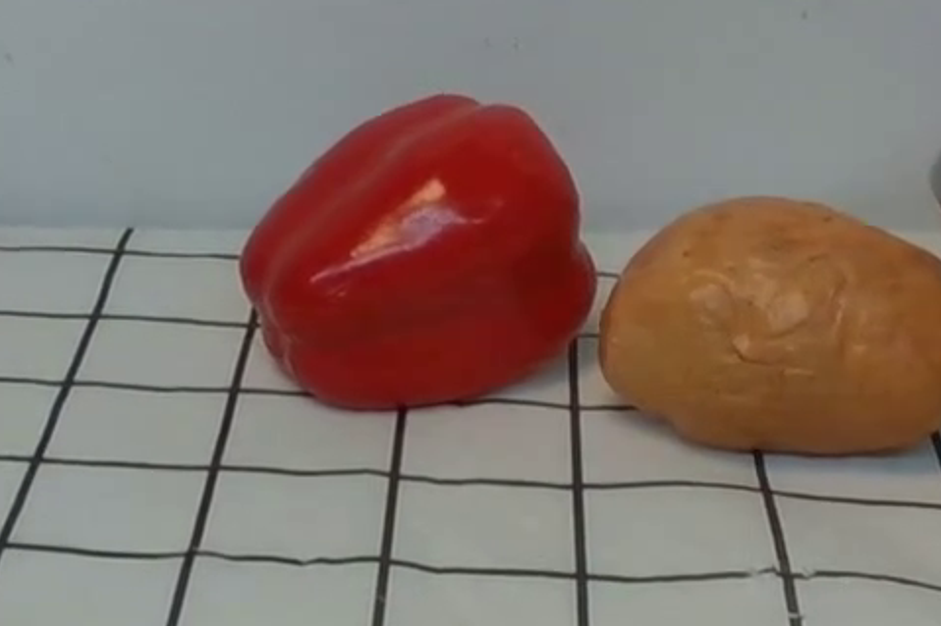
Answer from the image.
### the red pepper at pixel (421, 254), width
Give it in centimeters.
9.0 cm.

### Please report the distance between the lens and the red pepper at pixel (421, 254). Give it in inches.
17.8 in.

